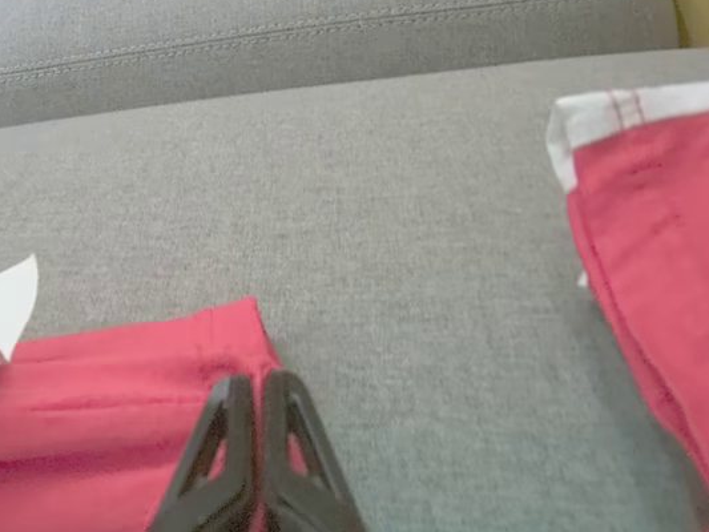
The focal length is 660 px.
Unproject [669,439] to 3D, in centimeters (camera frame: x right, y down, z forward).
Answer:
(7.0, 3.9, 15.5)

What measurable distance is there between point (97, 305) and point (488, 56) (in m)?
0.33

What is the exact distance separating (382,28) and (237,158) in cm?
21.8

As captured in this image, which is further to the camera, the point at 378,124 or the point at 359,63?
the point at 359,63

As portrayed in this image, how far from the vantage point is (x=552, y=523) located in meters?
0.14

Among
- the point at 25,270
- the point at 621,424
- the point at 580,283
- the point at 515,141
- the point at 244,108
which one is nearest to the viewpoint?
the point at 621,424

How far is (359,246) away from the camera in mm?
210

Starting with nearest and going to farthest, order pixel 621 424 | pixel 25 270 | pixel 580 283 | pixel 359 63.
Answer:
pixel 621 424 < pixel 580 283 < pixel 25 270 < pixel 359 63

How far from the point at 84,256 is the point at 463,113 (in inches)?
6.19

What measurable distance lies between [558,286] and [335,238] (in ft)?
0.22

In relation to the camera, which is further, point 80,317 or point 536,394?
point 80,317

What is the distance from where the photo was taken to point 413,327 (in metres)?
0.18

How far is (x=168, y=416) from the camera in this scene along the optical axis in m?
0.13

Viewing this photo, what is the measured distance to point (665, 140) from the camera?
0.17 meters

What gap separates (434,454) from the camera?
0.15m

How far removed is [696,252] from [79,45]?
0.43 m

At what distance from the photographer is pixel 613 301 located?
6.05 inches

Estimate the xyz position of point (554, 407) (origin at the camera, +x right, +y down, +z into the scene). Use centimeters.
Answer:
(4.7, 3.4, 16.3)

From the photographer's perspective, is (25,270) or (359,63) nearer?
(25,270)

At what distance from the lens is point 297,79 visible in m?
0.45

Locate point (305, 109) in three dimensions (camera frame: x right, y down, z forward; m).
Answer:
(-0.022, -0.068, 0.295)

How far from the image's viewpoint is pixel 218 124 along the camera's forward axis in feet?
0.95

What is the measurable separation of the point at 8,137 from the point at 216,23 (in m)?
0.18
